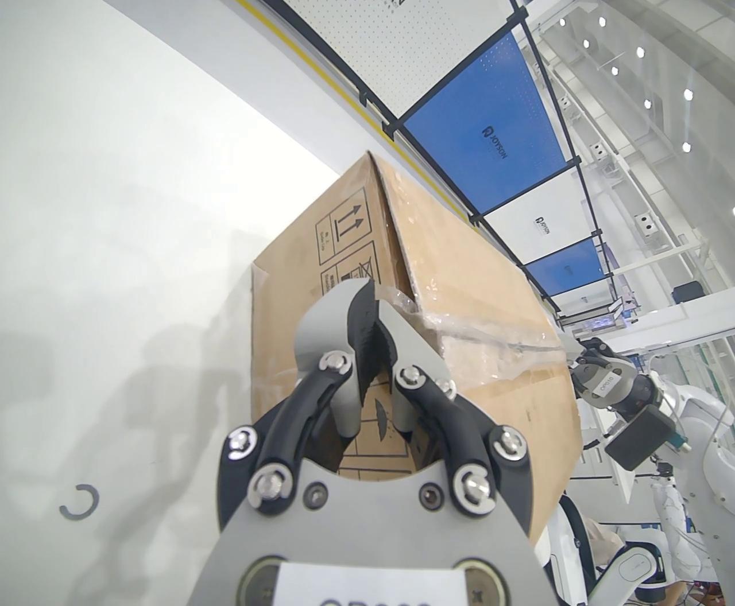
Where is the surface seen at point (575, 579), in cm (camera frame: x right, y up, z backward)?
(102.7, -142.1, -123.9)

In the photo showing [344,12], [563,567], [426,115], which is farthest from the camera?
[426,115]

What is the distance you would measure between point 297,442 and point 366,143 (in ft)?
7.216

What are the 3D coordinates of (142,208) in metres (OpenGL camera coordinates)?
(-0.185, 0.076, -0.208)

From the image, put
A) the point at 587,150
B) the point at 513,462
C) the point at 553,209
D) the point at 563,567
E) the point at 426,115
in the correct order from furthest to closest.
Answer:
1. the point at 587,150
2. the point at 553,209
3. the point at 426,115
4. the point at 563,567
5. the point at 513,462

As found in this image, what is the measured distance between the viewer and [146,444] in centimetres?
16.4

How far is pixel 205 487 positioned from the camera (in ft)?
0.586

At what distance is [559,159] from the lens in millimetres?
2473

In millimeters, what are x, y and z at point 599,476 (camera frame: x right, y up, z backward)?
(1967, -1522, -2246)

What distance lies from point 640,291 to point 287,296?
22.357 feet

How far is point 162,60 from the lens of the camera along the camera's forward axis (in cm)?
26.1

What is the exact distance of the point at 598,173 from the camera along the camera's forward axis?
4882 millimetres

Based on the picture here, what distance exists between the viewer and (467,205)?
2.960 m

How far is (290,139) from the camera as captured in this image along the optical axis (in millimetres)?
368

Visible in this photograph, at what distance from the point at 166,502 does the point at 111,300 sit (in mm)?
136

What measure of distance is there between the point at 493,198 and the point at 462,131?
0.893 m

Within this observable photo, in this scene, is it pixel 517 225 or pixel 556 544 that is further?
pixel 517 225

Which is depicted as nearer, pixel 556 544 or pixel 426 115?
pixel 556 544

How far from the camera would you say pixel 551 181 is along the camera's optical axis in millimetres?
2693

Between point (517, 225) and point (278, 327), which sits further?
point (517, 225)

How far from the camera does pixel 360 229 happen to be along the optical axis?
0.526ft

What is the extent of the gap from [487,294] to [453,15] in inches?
89.45

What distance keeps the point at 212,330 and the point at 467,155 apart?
9.166ft
